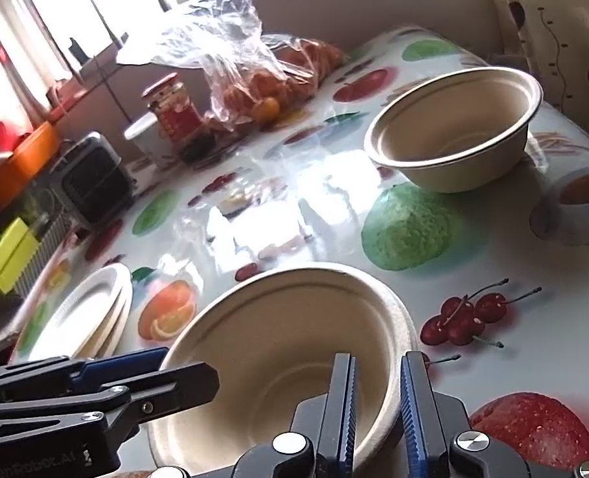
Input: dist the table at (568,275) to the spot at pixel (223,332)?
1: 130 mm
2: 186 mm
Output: 2
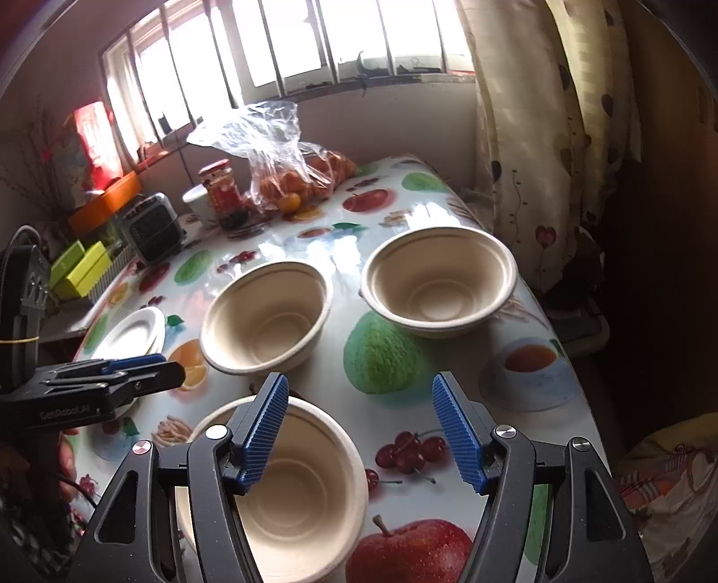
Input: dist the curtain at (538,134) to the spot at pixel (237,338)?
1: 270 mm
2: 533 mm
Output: 2
